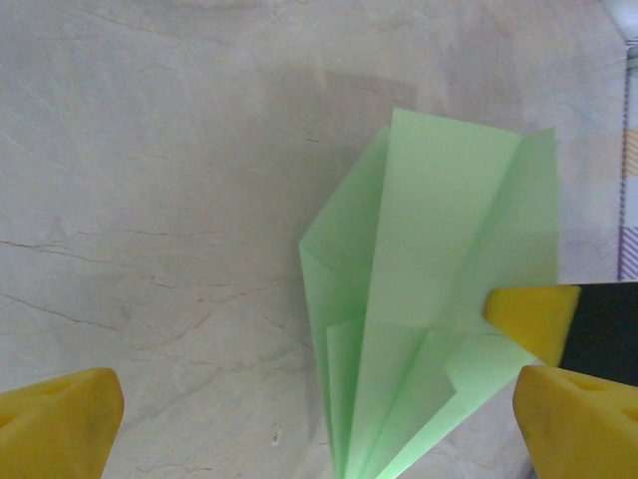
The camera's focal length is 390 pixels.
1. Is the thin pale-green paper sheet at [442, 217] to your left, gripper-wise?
no
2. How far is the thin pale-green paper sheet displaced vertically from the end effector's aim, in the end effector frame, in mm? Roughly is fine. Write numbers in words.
up by two millimetres
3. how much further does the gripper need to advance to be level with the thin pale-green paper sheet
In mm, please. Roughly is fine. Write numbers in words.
one hundred two millimetres
